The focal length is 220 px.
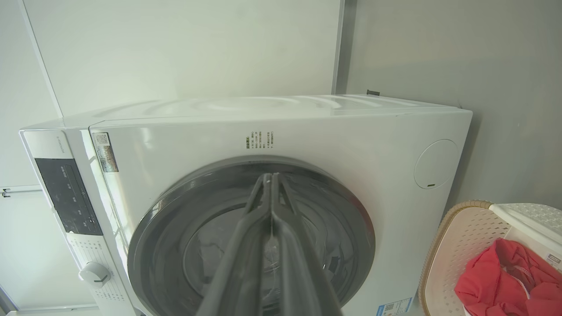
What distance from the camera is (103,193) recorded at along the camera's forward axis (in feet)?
1.265

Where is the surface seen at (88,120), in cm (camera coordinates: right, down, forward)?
(-36.2, -10.4, 39.5)

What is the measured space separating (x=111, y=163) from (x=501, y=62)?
0.735 metres

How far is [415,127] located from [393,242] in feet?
0.902

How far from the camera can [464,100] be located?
1.548 feet

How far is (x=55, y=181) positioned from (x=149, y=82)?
0.612 meters

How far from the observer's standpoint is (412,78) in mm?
631

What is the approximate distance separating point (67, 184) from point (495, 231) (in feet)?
2.586

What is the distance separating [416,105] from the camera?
19.52 inches

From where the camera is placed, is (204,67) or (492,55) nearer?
(492,55)

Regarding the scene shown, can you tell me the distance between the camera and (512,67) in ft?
1.211

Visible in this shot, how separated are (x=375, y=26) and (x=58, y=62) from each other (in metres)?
1.214

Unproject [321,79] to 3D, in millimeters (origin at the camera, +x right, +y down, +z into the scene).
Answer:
(180, -432, 966)

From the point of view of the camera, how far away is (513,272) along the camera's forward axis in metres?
0.352

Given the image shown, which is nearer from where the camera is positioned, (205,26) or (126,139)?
(126,139)

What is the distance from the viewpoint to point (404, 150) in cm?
43.8

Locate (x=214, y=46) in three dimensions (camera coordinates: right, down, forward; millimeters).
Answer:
(-264, -507, 842)

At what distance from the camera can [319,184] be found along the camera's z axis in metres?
0.406

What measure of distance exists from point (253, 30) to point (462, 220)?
2.986ft

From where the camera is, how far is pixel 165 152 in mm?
367

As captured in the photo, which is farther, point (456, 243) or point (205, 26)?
point (205, 26)
